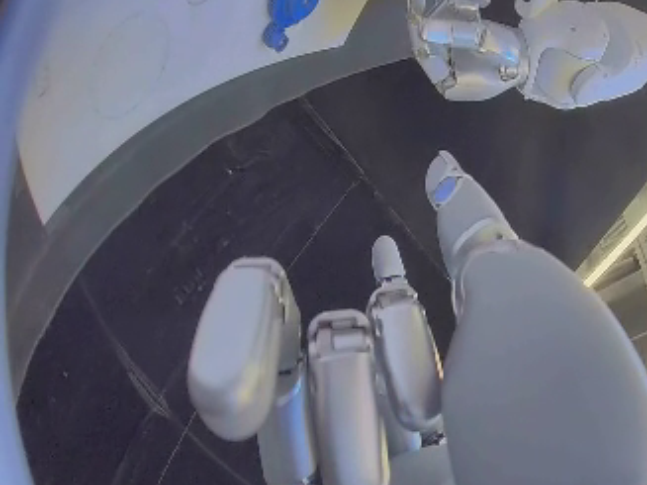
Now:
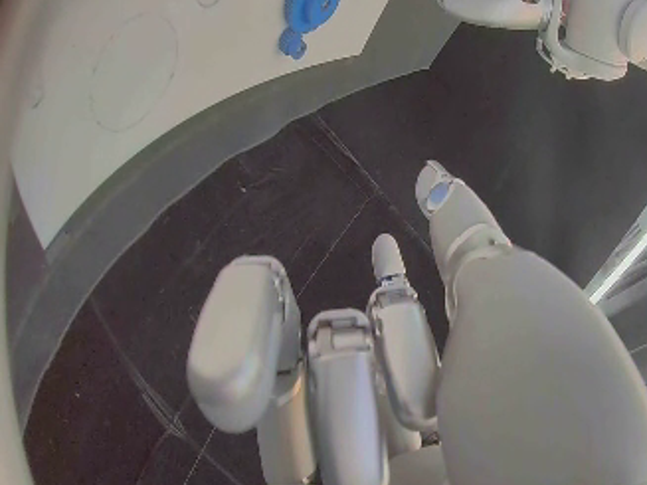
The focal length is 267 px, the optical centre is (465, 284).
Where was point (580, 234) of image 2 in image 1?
[563, 227]
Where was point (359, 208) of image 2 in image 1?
[343, 193]
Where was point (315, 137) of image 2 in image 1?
[301, 121]
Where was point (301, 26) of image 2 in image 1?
[283, 21]
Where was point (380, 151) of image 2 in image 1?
[366, 137]
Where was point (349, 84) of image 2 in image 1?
[333, 72]
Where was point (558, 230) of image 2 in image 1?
[542, 222]
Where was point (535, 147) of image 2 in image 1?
[520, 139]
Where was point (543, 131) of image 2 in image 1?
[528, 124]
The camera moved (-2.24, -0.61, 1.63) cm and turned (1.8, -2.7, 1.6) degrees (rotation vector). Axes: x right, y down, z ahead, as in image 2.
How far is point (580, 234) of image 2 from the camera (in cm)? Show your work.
In image 1: (563, 227)
Lens distortion: too large to triangulate
Depth by eye ≈ 126.5 cm
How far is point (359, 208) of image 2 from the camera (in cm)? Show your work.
In image 1: (343, 193)
Lens distortion: too large to triangulate
Depth by eye ≈ 77.5 cm
